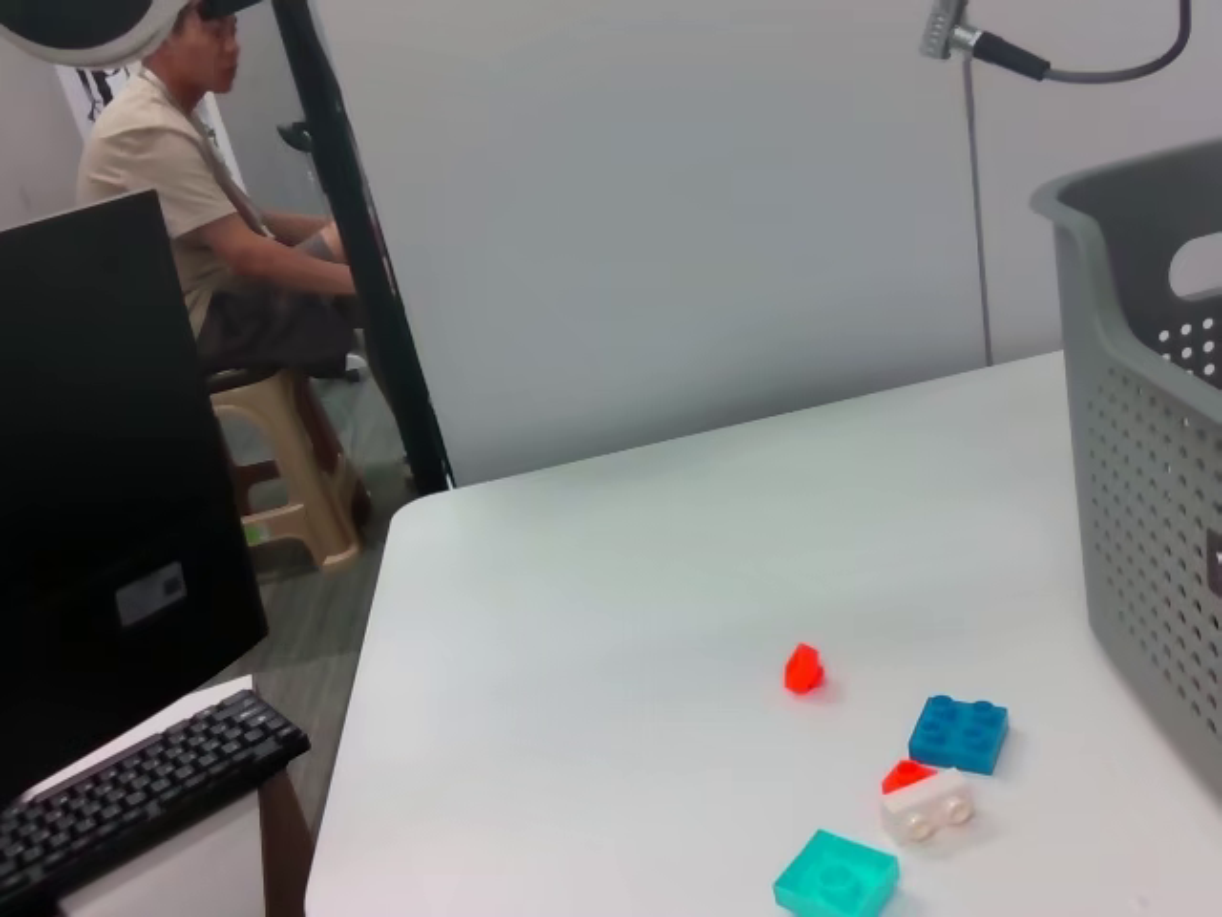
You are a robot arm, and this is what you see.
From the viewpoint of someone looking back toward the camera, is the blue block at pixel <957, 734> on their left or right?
left
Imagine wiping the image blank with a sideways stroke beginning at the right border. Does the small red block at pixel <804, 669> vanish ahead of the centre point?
yes
